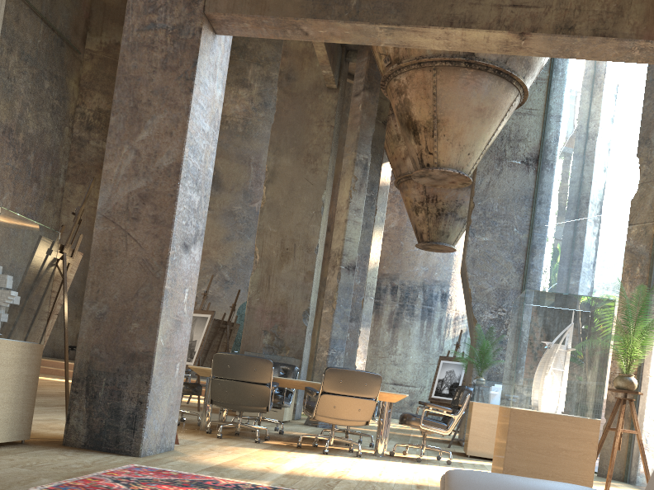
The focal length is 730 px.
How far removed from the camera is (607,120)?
2869cm

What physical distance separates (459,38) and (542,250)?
19.9 m

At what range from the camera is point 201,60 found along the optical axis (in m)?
5.74

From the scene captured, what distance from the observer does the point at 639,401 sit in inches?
833

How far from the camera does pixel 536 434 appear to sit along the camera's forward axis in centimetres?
478

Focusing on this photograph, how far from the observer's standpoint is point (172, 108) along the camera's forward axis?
560 centimetres

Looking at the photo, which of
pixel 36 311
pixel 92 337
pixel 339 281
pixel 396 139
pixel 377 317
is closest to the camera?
pixel 92 337

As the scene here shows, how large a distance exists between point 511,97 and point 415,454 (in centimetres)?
480

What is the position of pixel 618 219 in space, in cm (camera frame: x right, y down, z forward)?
(586, -50, 1483)

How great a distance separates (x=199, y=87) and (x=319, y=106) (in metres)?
7.31

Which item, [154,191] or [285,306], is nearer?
[154,191]

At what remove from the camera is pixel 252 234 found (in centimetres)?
1988

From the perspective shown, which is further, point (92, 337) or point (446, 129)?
point (446, 129)

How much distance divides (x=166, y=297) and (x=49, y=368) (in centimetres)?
1285

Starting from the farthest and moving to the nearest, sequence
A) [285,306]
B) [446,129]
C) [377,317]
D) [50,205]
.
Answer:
[50,205] > [377,317] > [285,306] > [446,129]

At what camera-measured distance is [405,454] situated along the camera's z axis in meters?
8.14

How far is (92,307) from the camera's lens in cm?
538

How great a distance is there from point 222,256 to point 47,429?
1353cm

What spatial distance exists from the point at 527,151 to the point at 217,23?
7.12m

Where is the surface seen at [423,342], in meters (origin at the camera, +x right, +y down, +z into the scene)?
(2.45, 2.48, 18.34)

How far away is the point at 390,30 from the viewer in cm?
556

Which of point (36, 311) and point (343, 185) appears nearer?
point (343, 185)

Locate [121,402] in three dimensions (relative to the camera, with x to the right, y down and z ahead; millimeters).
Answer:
(-1504, 1150, 5201)
